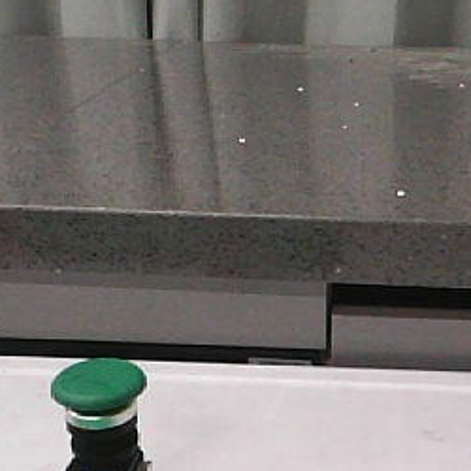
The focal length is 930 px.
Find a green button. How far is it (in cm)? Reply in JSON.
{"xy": [97, 385], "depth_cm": 38.2}
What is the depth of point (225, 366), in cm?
55.7
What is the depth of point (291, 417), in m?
0.507
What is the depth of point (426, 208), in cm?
53.0
